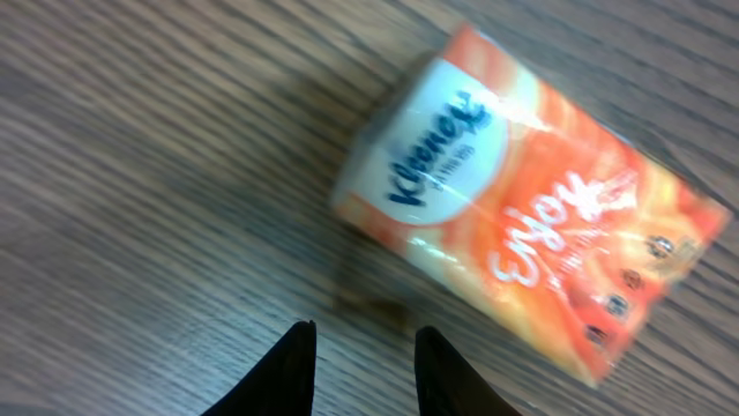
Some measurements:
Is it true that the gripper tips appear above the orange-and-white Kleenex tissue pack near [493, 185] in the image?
No.
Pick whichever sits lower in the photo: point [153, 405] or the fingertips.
Point [153, 405] is lower in the photo.
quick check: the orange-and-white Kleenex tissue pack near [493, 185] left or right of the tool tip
The orange-and-white Kleenex tissue pack near [493, 185]? right.
